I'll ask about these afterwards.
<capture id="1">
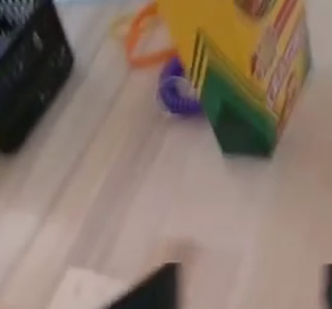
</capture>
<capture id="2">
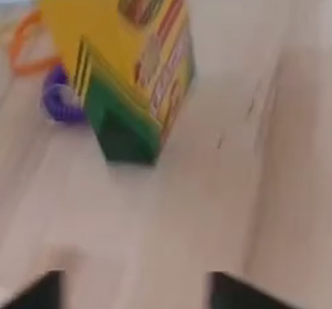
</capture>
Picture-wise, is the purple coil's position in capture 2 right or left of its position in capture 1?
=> left
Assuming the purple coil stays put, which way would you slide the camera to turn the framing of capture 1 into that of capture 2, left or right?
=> right
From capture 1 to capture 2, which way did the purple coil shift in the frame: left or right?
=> left
